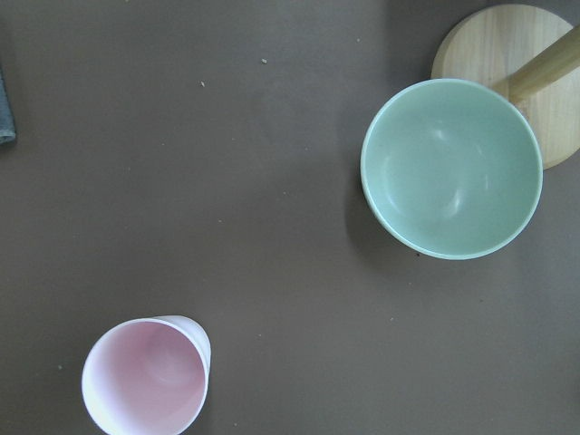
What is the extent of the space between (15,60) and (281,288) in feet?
0.977

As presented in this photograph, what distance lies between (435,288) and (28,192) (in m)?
0.348

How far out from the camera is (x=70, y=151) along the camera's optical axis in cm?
35.0

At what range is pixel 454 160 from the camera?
35.2 centimetres

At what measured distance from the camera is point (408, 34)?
1.222 feet

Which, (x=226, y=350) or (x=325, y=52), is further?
(x=325, y=52)

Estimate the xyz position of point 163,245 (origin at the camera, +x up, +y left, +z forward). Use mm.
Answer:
(-24, 106, 347)

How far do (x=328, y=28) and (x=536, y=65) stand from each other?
17.0 cm

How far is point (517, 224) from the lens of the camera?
0.306m

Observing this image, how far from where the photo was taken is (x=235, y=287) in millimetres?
346

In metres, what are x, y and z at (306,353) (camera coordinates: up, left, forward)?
(-0.113, -0.013, 0.344)

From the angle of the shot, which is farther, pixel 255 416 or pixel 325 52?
pixel 325 52

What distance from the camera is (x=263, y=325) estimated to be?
34.5 cm

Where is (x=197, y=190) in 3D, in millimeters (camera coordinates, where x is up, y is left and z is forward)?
(21, 79, 352)

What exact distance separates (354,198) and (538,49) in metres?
0.208

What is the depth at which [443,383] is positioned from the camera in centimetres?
34.6

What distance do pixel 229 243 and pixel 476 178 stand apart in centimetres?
21.1

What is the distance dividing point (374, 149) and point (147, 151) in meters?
0.188

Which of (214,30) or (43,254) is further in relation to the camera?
(214,30)

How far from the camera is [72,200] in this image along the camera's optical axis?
34.7cm

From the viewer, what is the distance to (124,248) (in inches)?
13.60
